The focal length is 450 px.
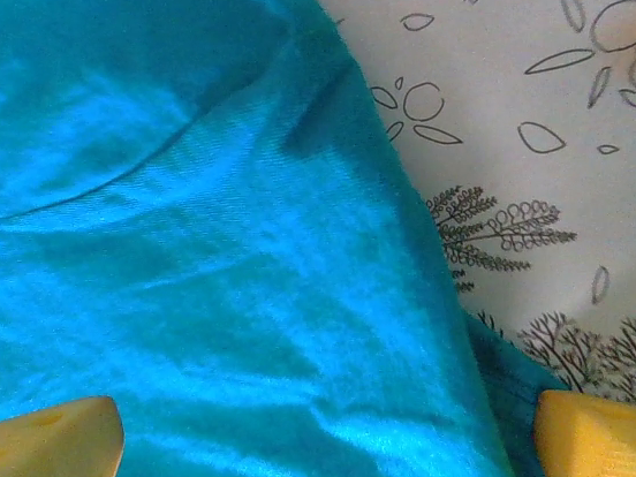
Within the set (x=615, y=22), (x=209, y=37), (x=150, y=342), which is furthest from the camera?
(x=150, y=342)

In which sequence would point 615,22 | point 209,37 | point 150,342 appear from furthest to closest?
point 150,342 > point 209,37 > point 615,22

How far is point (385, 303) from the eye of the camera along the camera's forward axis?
0.10 m

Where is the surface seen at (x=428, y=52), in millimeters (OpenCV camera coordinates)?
(22, -38, 92)

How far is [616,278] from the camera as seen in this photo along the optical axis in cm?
8.7

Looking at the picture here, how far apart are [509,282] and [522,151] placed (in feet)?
0.09

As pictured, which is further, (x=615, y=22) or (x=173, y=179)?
(x=173, y=179)

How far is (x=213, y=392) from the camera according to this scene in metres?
0.12

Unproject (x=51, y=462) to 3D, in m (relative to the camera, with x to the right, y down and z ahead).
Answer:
(-0.043, 0.036, 0.071)

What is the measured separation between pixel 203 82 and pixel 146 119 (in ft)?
0.06

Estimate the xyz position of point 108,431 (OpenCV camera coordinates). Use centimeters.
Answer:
(-4.2, 3.9, 8.9)

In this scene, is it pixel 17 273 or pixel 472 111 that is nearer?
pixel 472 111

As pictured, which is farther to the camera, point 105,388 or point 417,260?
point 105,388

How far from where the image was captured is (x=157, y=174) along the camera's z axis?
0.366 ft

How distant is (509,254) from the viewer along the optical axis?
9.3 centimetres

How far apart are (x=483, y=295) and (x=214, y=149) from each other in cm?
6.8

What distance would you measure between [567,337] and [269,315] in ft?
0.22

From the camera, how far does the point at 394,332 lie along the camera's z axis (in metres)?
0.10

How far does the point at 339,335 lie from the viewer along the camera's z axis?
106 mm

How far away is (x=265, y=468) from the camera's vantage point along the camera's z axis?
0.12 metres

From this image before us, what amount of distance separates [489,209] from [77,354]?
0.12 metres

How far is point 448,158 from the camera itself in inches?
3.69

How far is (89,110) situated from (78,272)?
0.149 feet
